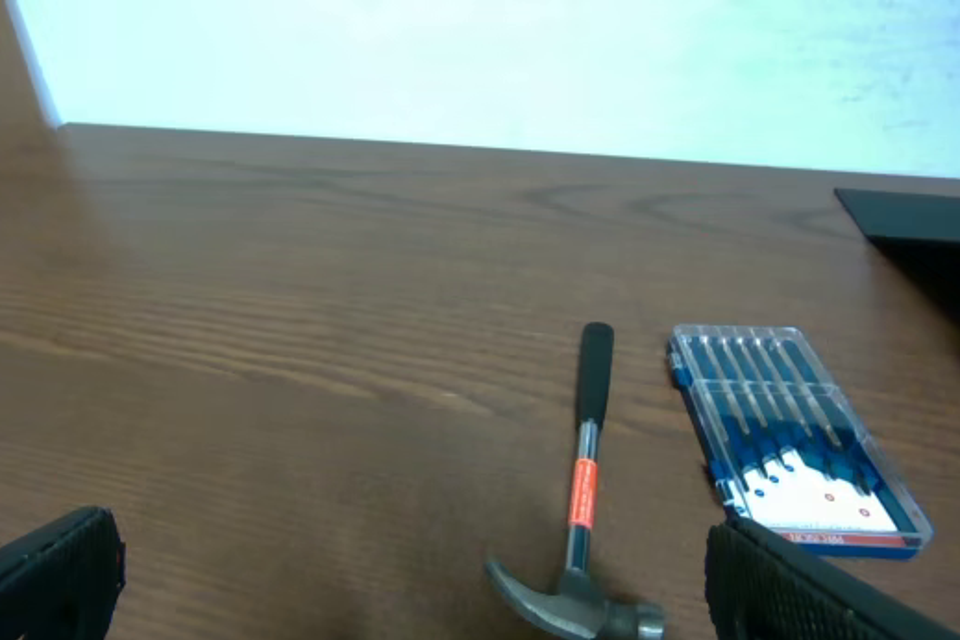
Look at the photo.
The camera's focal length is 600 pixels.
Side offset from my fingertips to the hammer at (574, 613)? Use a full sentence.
The lateral shift required before the jaws line up with the hammer at (574, 613) is 5.6 centimetres right.
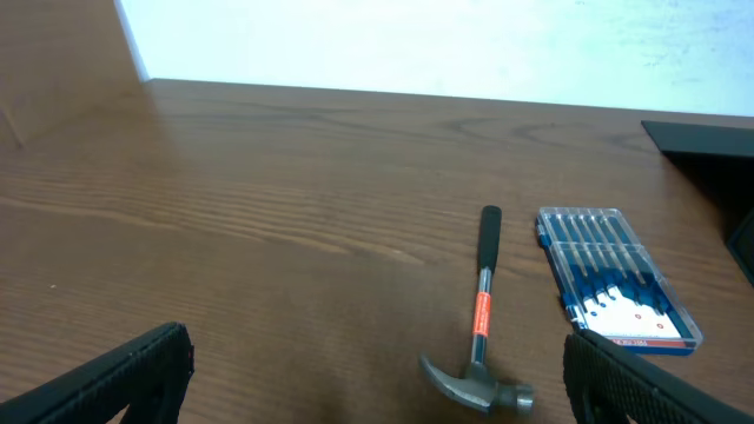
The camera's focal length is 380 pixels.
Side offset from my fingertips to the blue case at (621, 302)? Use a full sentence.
The lateral shift required before the jaws line up with the blue case at (621, 302) is 17.0 centimetres right.
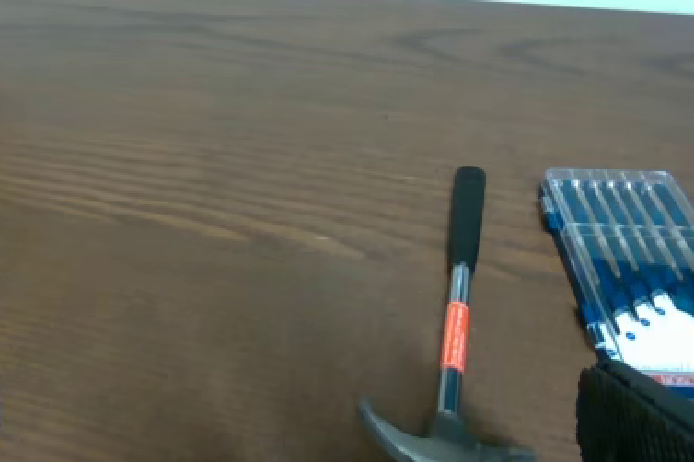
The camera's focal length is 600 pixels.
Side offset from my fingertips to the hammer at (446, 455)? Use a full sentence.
The lateral shift required before the jaws line up with the hammer at (446, 455) is 5.6 centimetres right.
